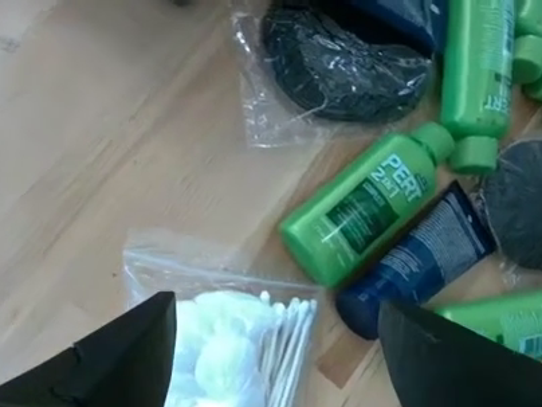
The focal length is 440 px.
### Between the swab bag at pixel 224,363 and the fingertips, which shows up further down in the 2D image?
The swab bag at pixel 224,363 is further down in the 2D image.

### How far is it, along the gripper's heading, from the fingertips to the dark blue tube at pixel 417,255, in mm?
97mm ahead.

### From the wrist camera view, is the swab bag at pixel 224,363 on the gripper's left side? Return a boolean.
true

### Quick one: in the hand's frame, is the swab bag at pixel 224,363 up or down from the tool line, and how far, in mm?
Move 48mm down.

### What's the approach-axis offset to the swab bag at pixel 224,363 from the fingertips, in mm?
51mm in the pointing direction.

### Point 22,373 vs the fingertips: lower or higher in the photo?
In the photo, point 22,373 appears lower than the fingertips.

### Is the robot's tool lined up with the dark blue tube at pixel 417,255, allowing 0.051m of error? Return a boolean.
false

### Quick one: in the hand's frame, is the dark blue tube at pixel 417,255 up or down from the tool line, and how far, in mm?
Move 20mm down.

